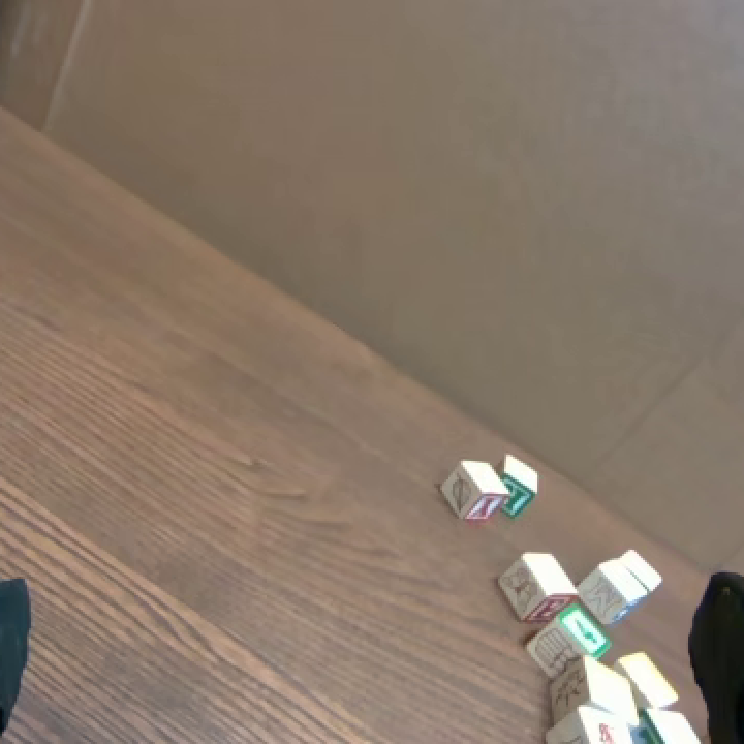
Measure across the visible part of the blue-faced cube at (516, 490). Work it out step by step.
True size ≈ 4.2 cm
Endpoints: (513, 518), (521, 462)
Size in the image = √((521 - 513)² + (518 - 462)²) = 57 px
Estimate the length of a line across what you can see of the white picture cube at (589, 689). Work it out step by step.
True size ≈ 4.1 cm
Endpoints: (550, 687), (630, 693)
Size in the image = √((630 - 550)² + (693 - 687)²) = 80 px
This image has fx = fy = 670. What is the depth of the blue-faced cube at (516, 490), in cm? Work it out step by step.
Depth = focal length × true size / size in the image = 670 × 4.2 / 57 = 49.4 cm
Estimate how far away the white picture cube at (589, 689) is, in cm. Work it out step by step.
Depth = focal length × true size / size in the image = 670 × 4.1 / 80 = 34.3 cm
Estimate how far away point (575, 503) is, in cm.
58.9
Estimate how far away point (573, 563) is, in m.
0.504
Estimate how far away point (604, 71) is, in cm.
52.2
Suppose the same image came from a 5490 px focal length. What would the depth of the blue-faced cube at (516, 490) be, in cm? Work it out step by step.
Depth = focal length × true size / size in the image = 5490 × 4.2 / 57 = 404.5 cm
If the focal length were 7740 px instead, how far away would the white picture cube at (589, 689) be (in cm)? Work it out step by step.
Depth = focal length × true size / size in the image = 7740 × 4.1 / 80 = 396.7 cm
